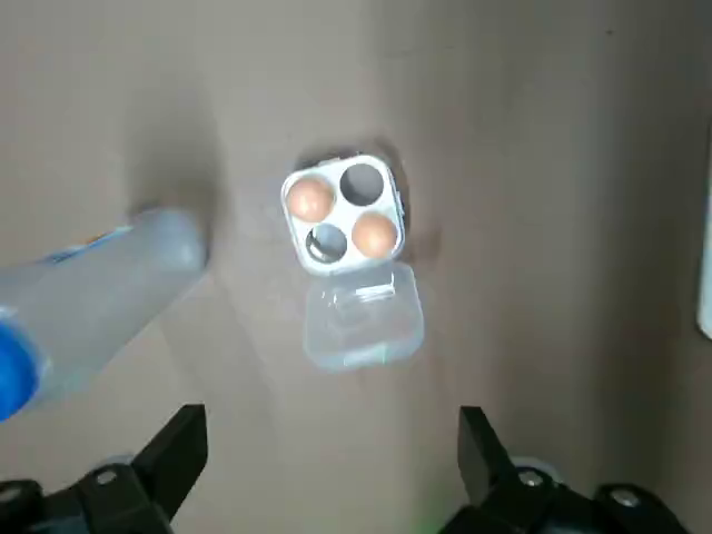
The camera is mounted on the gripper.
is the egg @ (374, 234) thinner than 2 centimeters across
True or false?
false

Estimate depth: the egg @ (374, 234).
Looks like 393 millimeters.

